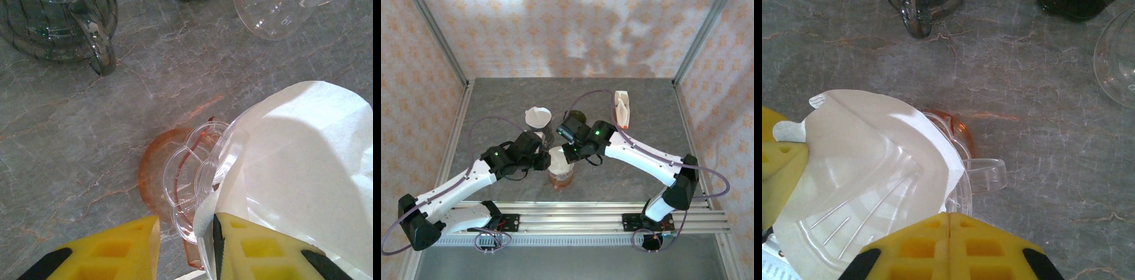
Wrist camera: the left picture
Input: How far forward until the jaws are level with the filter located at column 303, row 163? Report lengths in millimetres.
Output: About 41 millimetres
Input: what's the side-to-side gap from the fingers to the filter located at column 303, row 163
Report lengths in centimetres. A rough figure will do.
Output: Right: 6 centimetres
